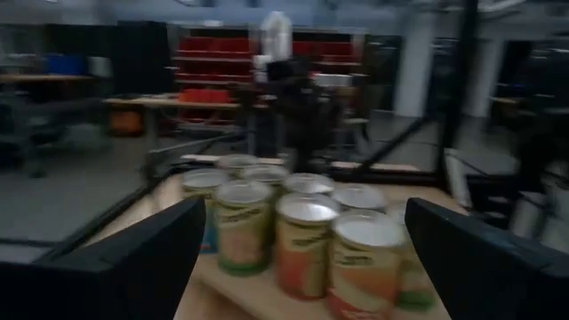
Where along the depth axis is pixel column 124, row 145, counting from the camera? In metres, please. About 4.30m.
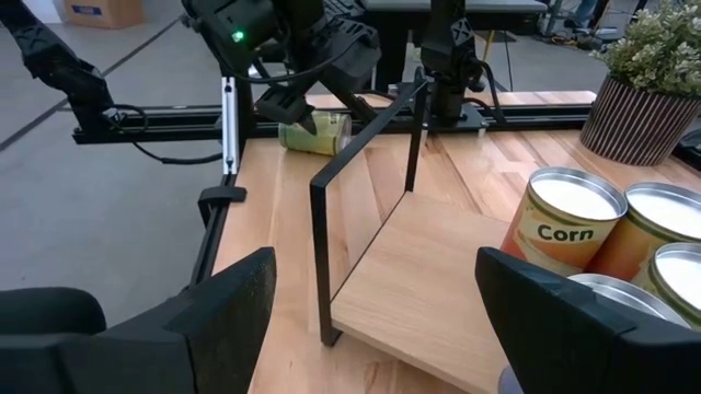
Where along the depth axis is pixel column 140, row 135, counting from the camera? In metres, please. About 0.61m.
